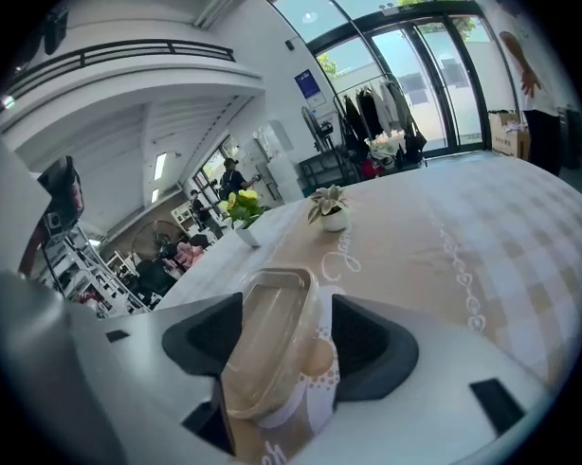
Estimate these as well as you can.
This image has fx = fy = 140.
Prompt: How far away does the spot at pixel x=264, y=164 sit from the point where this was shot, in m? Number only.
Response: 2.67

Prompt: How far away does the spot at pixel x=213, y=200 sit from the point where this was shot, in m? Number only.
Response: 5.27

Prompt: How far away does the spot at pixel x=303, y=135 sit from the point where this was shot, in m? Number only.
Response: 2.40

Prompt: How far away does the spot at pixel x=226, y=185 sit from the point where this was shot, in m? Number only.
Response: 2.21

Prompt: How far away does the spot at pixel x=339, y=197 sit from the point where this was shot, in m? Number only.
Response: 0.26

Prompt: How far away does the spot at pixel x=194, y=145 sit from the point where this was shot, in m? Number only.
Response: 3.27

